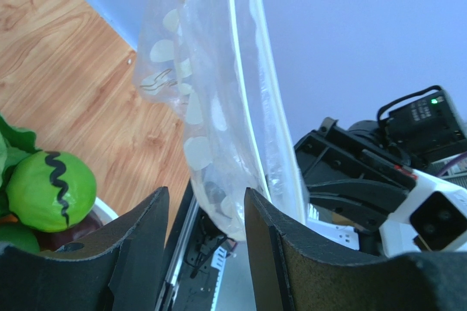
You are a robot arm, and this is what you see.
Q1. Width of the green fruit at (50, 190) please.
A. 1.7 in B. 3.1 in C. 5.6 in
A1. B.

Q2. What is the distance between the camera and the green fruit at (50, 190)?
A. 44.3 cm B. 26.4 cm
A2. B.

